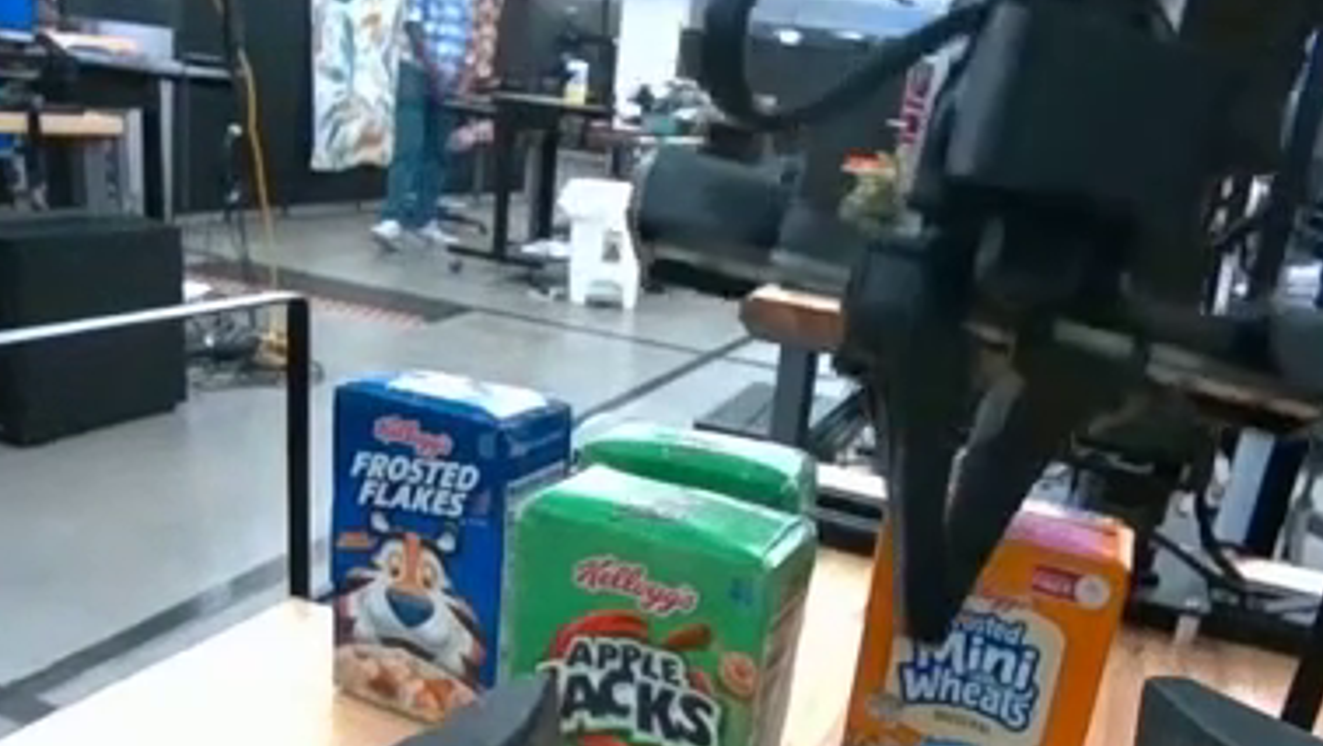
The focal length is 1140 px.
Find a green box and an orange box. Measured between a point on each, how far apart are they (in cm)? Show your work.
Green box: at (659, 709), depth ≈ 32.0 cm
Orange box: at (981, 719), depth ≈ 34.6 cm
Offset across the image ≈ 9.6 cm
Depth offset = 34.6 − 32.0 = 2.6 cm
Distance = √(offset across the image² + depth offset²) = √(9.6² + 2.6²) = 9.9 cm
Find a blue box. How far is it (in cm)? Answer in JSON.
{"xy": [421, 544], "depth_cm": 40.1}
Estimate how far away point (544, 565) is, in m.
0.32
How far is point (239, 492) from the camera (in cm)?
286.0
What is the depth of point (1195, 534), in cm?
76.4
